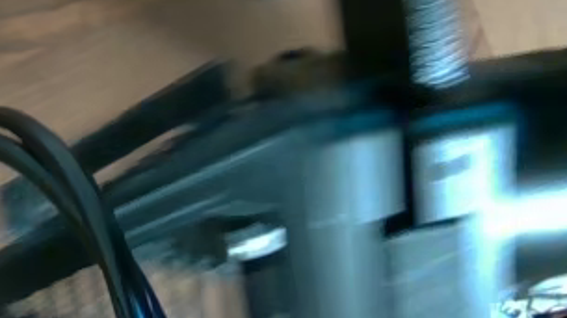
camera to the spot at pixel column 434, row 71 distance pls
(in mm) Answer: approximately 130 mm
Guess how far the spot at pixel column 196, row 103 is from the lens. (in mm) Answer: approximately 162 mm
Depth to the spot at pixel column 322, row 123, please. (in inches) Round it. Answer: approximately 4 in
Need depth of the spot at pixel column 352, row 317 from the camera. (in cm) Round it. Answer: approximately 11 cm
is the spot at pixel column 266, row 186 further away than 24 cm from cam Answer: no
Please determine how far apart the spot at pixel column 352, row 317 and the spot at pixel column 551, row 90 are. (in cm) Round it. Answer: approximately 7 cm
